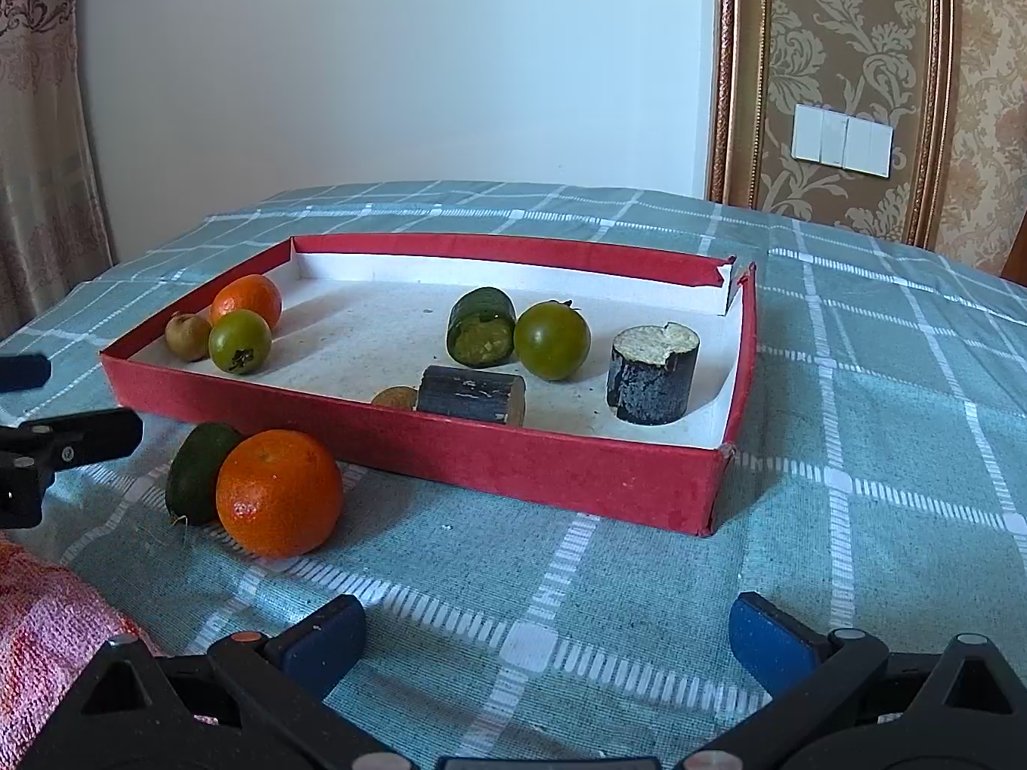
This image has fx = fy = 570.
Would you mind estimating how wide the green tomato at 552,338 is? approximately 0.034 m
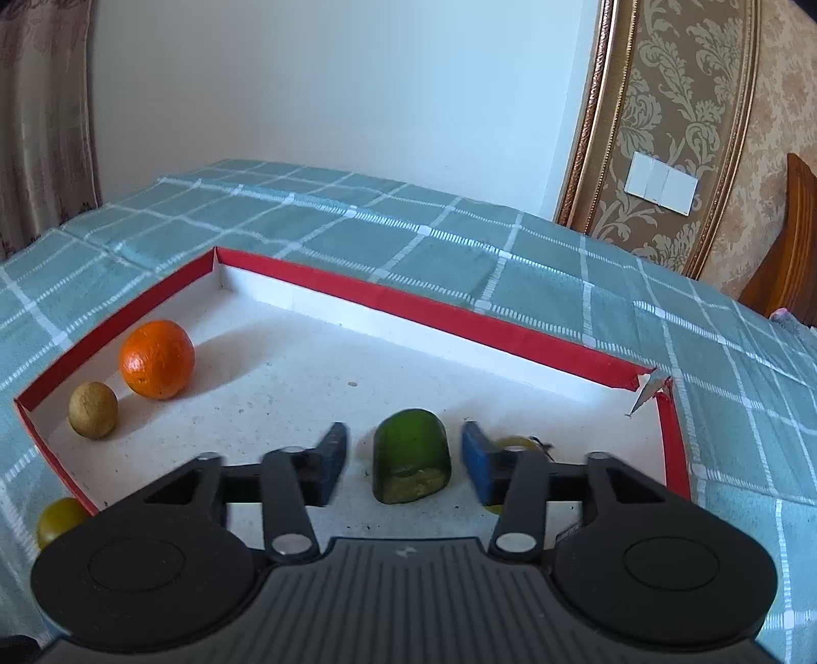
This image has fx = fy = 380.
Would you mind estimating how wide the cut green fruit at 412,459 is? approximately 0.030 m
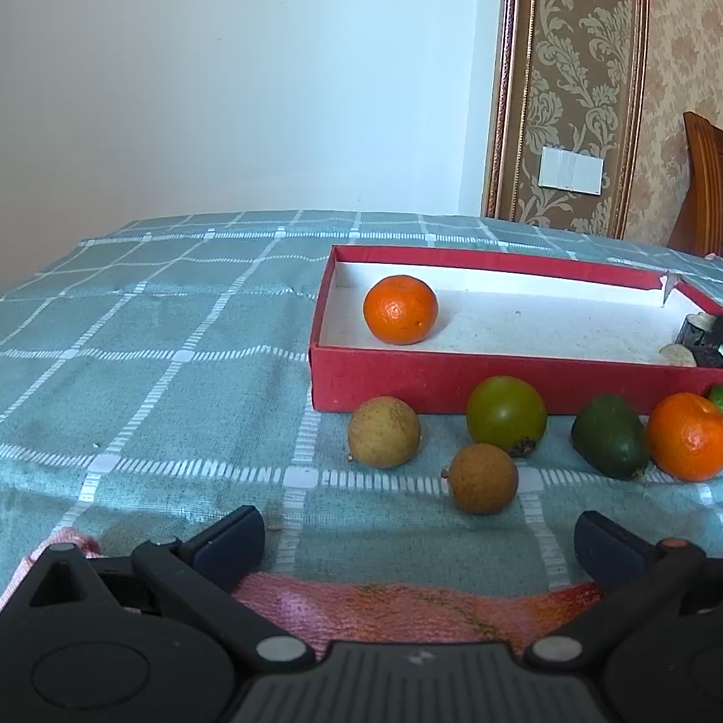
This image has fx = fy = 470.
Would you mind estimating how wide the small brown round fruit at 480,477 is? approximately 0.025 m
